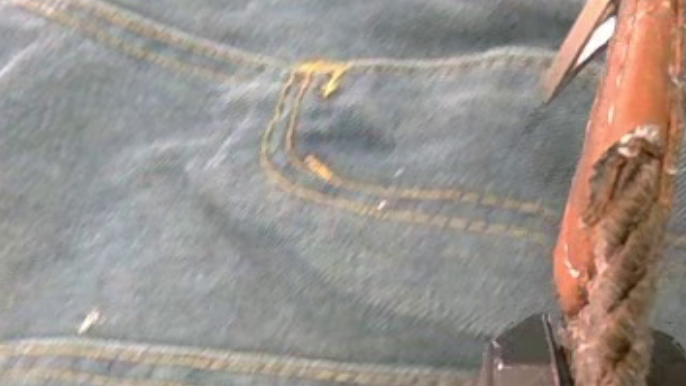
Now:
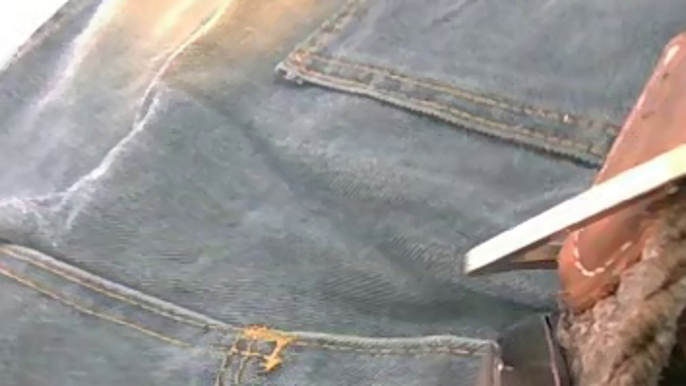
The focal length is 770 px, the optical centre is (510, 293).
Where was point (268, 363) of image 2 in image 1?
[326, 90]
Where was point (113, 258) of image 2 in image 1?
[157, 5]
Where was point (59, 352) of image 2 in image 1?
[108, 90]
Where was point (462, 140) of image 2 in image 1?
out of view
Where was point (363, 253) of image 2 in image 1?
out of view
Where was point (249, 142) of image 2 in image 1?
out of view
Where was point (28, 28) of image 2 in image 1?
out of view
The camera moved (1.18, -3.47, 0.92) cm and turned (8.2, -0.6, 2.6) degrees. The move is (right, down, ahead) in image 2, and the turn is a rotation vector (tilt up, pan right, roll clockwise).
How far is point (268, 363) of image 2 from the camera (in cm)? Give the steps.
Match in image 1: (326, 90)
Lens distortion: small
Without the rotation = (326, 90) rotated by (-8.2, 0.6, -2.6) degrees = (333, 213)
Parallax in y = 213 - 363 = -150 px
Pixels from centre = 213 - 293 = -80 px
Depth = (focal length * move down - pixels from centre * move ahead) / parallax = (770 * (-3.47) - (-80) * 0.92) / (-150) = (-2671.9 - (-73.6)) / (-150) = -2598.3 / (-150) = 17.3 cm
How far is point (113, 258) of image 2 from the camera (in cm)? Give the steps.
Match in image 1: (157, 5)
Lens distortion: small
Without the rotation = (157, 5) rotated by (-8.2, 0.6, -2.6) degrees = (171, 141)
Parallax in y = 141 - 258 = -117 px
Pixels from centre = 141 - 293 = -152 px
Depth = (focal length * move down - pixels from centre * move ahead) / parallax = (770 * (-3.47) - (-152) * 0.92) / (-117) = (-2671.9 - (-139.84)) / (-117) = -2532.06 / (-117) = 21.6 cm
